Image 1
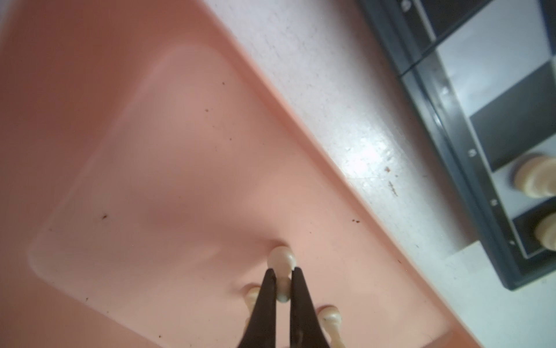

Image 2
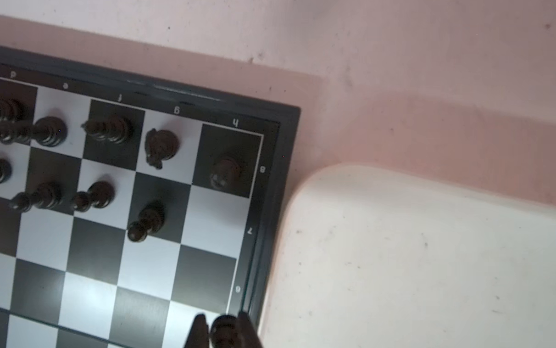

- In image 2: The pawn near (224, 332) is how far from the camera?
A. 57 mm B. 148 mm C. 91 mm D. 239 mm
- C.
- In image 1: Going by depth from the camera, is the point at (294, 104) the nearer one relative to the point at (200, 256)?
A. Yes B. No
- A.
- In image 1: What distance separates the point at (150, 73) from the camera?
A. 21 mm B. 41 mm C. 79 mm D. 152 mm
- C.
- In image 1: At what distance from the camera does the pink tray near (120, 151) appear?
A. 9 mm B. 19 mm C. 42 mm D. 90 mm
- D.
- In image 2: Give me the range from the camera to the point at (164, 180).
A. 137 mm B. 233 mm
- A.
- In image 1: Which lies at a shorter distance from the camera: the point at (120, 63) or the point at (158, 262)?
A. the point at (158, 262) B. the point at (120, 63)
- B.
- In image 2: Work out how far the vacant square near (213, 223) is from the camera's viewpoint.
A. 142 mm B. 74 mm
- A.
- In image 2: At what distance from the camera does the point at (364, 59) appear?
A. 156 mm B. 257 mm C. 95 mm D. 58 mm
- A.
